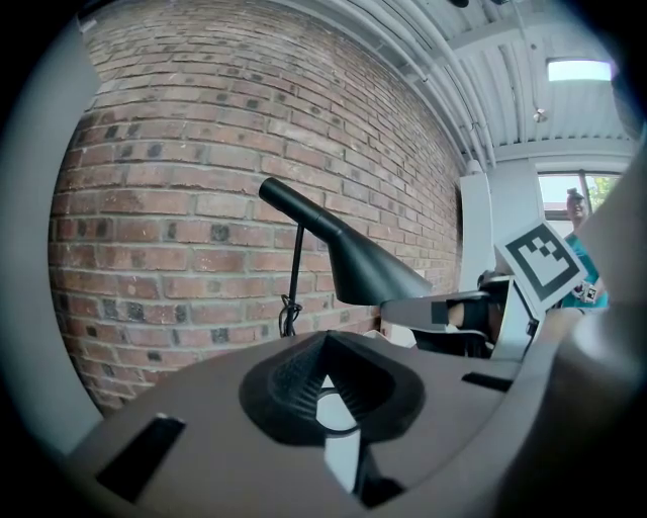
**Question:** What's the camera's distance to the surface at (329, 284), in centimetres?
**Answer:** ~43.4 centimetres

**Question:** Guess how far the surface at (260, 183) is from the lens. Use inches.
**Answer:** ~12.3 inches

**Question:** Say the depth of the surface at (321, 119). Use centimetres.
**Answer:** ~37.6 centimetres

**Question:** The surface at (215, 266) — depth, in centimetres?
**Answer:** ~27.9 centimetres

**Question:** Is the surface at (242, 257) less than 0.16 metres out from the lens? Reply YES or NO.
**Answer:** NO

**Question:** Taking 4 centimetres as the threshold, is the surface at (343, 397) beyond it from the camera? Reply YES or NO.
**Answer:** YES

